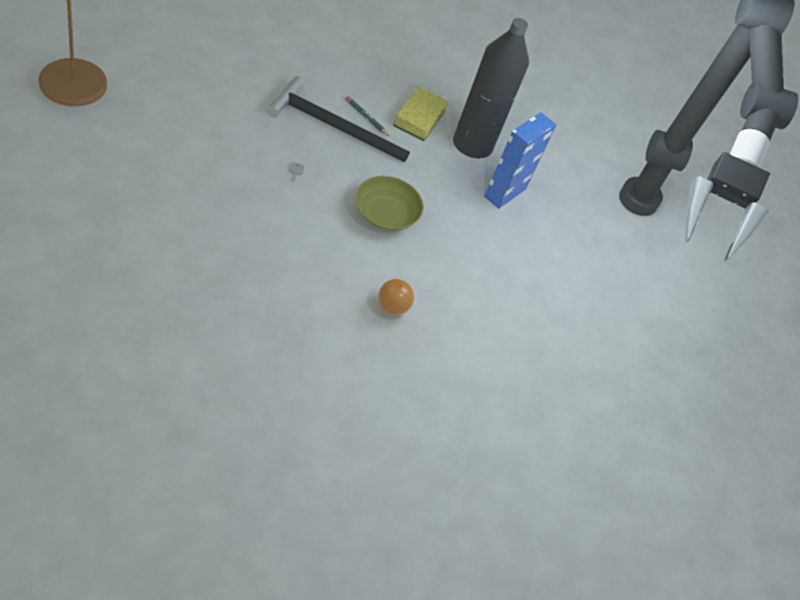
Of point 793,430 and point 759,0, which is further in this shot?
point 793,430

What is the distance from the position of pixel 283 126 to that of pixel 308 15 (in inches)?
14.00

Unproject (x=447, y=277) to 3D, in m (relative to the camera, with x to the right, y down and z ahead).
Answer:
(0.087, -0.041, 1.849)

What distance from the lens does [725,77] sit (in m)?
1.75

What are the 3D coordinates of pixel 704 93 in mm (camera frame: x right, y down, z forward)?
(545, -369, 1797)

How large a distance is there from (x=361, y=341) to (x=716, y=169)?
65.0 centimetres

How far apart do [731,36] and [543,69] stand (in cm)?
62.1

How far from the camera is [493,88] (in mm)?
1905

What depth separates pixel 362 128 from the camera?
78.51 inches

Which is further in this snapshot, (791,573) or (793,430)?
(793,430)

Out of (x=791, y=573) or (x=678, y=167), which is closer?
(x=791, y=573)

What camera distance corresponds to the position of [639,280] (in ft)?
6.40

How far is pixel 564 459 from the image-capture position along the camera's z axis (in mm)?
1673

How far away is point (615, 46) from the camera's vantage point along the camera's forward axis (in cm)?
238.3

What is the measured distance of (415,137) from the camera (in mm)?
2047

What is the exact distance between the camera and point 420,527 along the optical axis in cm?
154.4

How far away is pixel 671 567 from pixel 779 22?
89.4 cm
